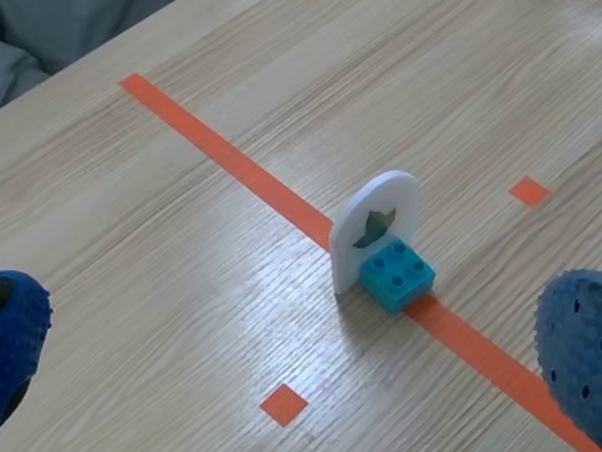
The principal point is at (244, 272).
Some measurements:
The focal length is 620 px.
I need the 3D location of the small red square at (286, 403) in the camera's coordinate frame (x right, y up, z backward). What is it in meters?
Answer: (0.025, -0.074, -0.356)
